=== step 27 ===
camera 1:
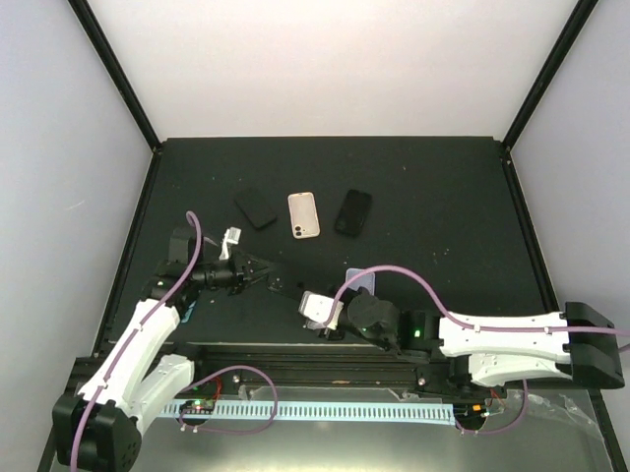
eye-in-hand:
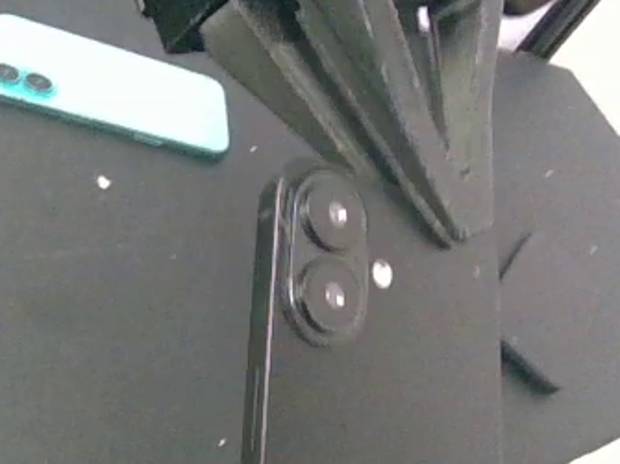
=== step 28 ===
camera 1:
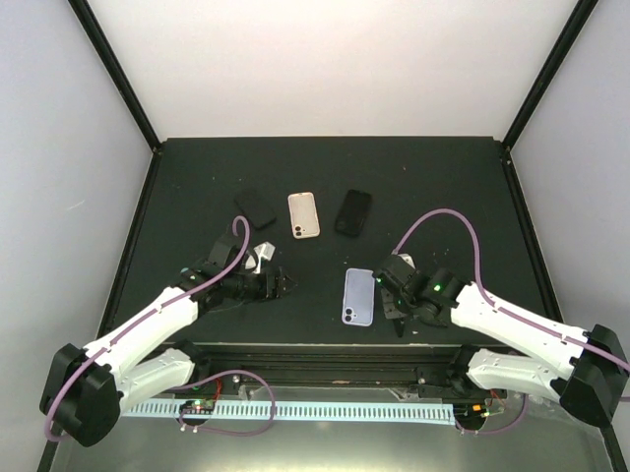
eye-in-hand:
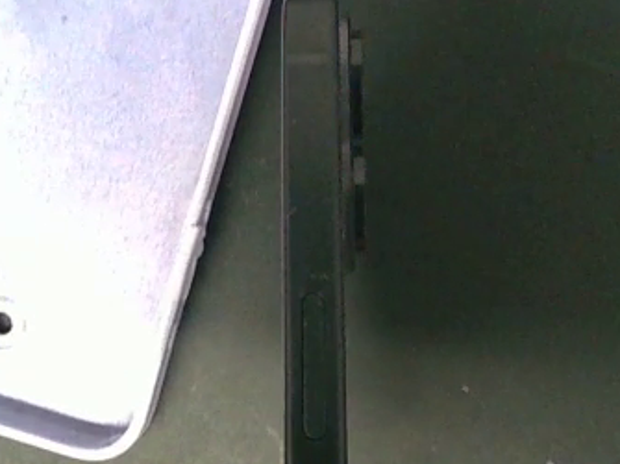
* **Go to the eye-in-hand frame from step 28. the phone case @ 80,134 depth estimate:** 0.178 m
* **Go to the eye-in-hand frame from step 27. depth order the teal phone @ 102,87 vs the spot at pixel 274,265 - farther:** the teal phone @ 102,87
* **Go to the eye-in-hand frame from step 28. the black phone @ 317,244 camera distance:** 0.091 m
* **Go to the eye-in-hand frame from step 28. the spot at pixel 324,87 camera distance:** 0.095 m
